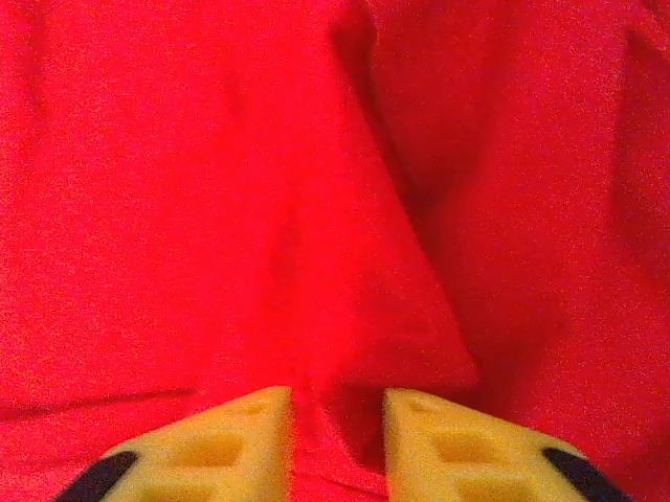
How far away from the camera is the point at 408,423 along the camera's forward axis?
0.236 ft

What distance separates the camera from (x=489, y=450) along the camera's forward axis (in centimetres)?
6.9

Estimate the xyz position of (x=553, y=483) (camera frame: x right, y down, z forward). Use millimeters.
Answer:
(30, 31, 55)

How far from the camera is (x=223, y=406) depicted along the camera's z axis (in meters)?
0.08

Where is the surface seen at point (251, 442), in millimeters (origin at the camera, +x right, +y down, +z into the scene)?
(-13, 31, 67)

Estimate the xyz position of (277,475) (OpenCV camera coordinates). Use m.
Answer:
(-0.010, 0.042, 0.076)

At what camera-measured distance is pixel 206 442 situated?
72 millimetres

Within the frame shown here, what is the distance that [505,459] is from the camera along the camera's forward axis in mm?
63

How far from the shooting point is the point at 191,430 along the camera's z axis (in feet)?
0.23

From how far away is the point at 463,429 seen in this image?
2.78 inches

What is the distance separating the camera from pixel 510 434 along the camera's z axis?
67 millimetres

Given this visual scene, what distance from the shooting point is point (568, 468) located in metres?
0.06
